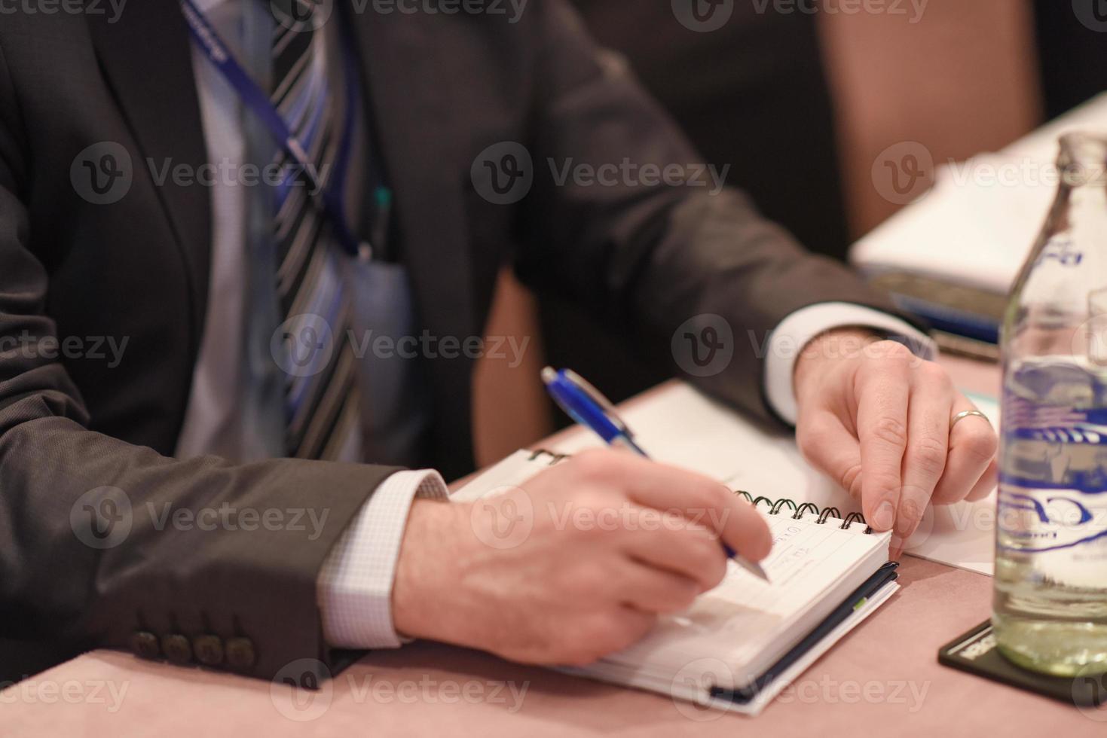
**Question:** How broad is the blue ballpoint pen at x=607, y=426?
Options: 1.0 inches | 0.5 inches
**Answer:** 0.5 inches

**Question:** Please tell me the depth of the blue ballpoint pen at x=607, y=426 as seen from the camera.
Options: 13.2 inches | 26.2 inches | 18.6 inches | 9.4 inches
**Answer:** 26.2 inches

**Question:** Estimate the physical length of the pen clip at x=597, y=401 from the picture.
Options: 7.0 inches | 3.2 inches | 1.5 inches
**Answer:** 1.5 inches

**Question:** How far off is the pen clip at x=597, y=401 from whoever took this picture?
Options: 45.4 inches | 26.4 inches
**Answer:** 26.4 inches

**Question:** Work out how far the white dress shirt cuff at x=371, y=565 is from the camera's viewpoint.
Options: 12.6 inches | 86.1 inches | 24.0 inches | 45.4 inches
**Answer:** 24.0 inches

